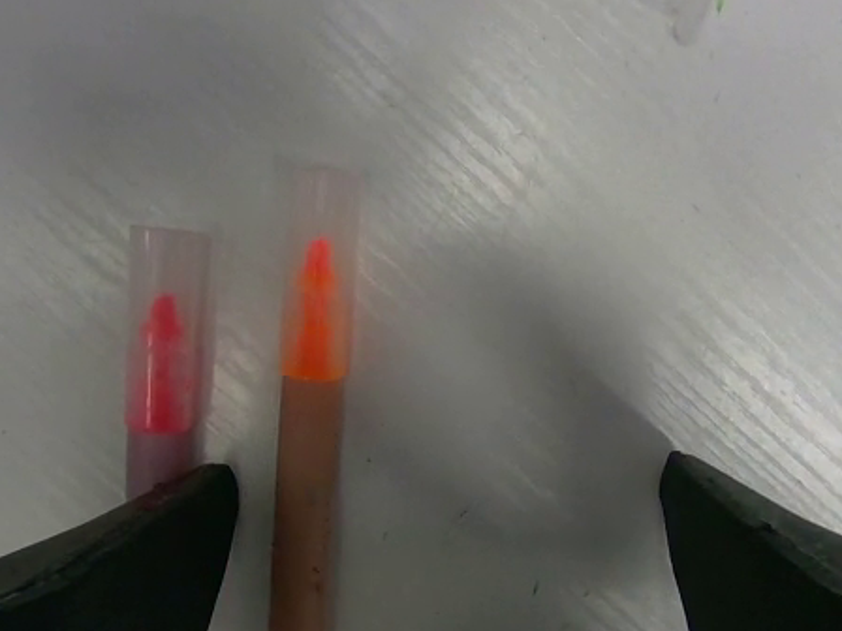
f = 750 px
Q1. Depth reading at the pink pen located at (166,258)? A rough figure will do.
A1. The estimated depth of the pink pen located at (166,258) from the camera is 0.14m.

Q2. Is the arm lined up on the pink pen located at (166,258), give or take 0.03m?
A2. No.

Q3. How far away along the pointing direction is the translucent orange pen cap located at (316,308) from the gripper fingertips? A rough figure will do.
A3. To be level with the translucent orange pen cap located at (316,308), the gripper must still advance 0.02m.

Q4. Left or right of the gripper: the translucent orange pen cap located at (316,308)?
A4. The side of the gripper that the translucent orange pen cap located at (316,308) is on is the left.

